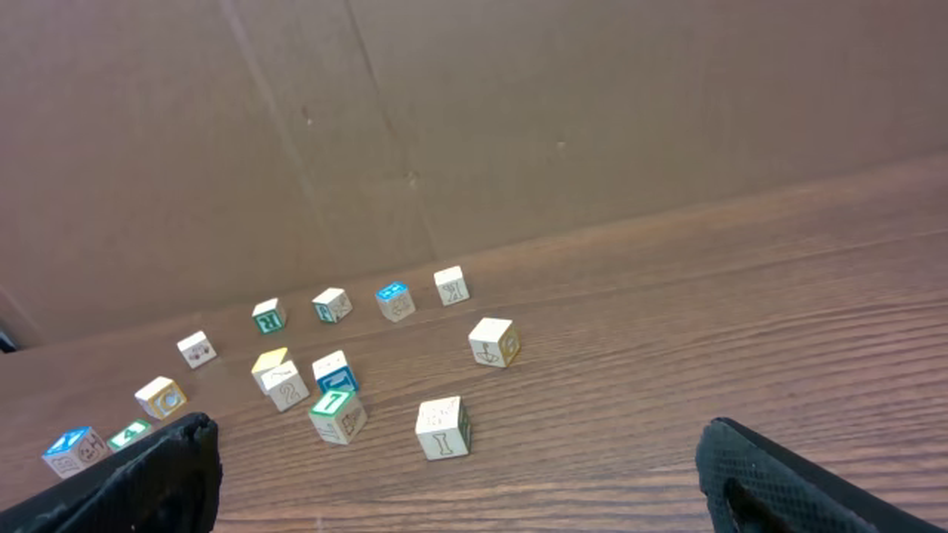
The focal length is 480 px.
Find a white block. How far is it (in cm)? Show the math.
Position in the image: (442, 427)
Opposite edges: (438, 401), (448, 456)
Apparent size = √((448 - 438)² + (456 - 401)²) = 56 px
Actual size ≈ 3.8 cm
Distance from the camera = focal length × actual size / apparent size = 480 × 3.8 / 56 = 32.6 cm
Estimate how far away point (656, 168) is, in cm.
57.9
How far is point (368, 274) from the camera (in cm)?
69.4
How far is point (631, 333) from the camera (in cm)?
40.3
